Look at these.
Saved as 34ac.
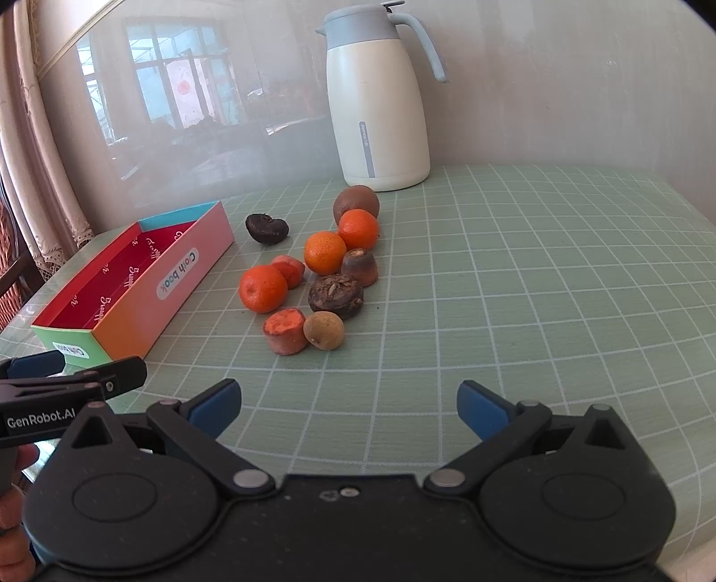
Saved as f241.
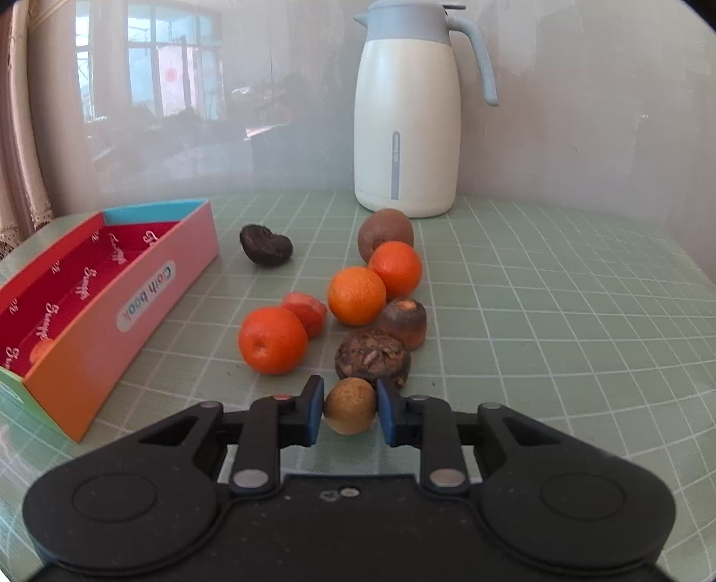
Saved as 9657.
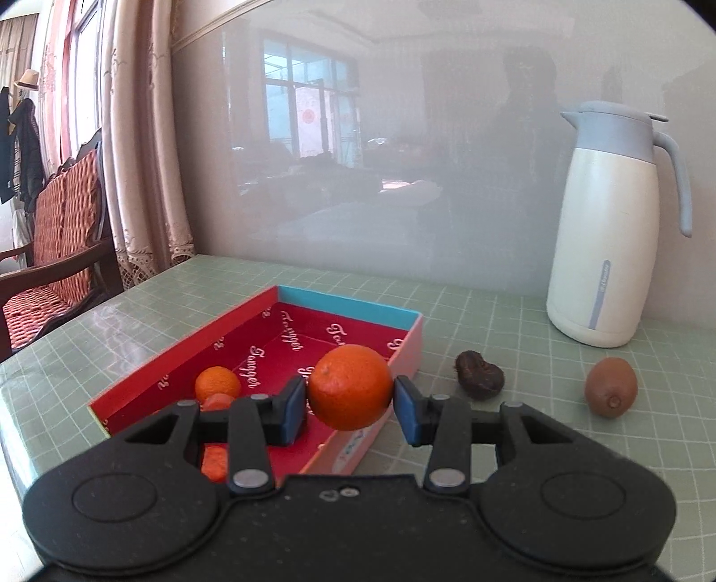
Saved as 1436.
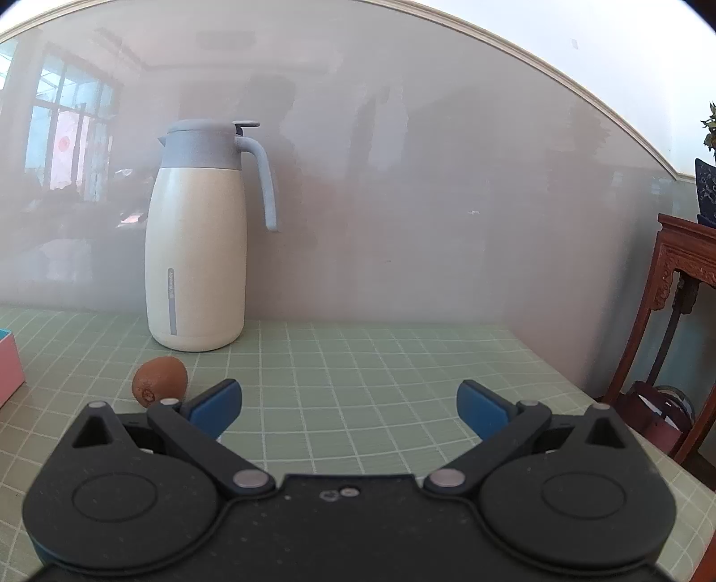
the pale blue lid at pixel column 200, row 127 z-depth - 11 inches
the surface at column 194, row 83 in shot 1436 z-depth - 14 inches
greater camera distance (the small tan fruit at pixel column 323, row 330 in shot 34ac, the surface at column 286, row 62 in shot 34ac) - The surface at column 286, row 62 in shot 34ac
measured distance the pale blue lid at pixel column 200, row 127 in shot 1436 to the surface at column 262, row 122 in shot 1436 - 5 inches
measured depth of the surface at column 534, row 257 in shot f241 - 12 inches
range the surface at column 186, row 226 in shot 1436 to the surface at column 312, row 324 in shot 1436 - 9 inches
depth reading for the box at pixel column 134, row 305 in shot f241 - 8 inches
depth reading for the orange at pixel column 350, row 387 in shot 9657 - 4 inches
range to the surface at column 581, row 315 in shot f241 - 9 inches
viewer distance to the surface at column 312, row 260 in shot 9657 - 23 inches
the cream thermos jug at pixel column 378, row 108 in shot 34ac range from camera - 14 inches
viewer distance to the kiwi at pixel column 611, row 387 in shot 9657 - 8 inches
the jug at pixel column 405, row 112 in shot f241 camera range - 12 inches
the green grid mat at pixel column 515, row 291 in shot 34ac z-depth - 9 inches
